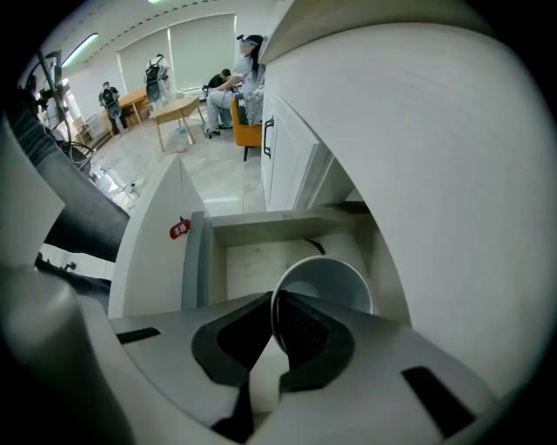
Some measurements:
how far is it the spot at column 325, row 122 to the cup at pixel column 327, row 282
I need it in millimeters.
148
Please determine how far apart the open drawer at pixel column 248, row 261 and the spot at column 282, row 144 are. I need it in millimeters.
228
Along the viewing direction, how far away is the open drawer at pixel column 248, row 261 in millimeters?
175
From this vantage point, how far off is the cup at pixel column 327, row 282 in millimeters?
123
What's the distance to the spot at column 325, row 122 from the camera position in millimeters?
86
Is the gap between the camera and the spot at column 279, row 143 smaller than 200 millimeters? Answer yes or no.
No
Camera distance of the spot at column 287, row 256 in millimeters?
180
